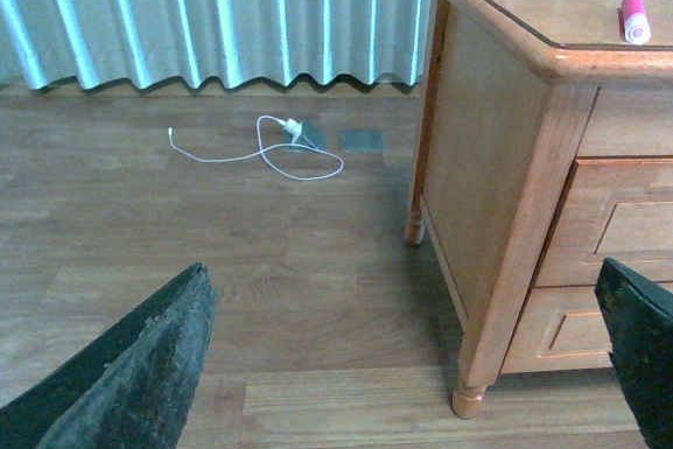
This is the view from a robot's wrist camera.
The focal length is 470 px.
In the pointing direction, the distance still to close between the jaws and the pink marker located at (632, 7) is 326 millimeters.
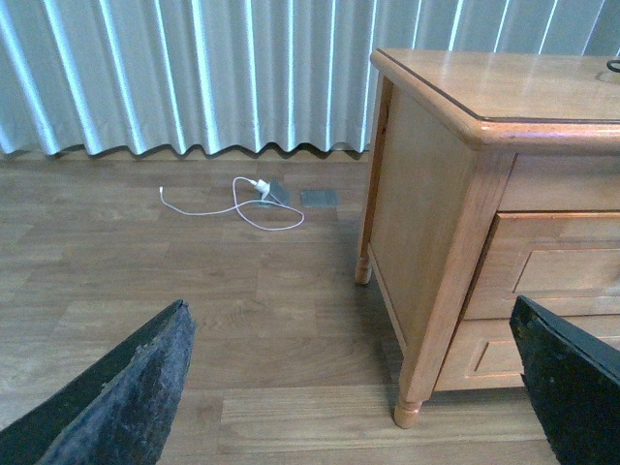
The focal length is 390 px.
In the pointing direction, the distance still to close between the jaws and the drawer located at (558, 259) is 276 millimeters.
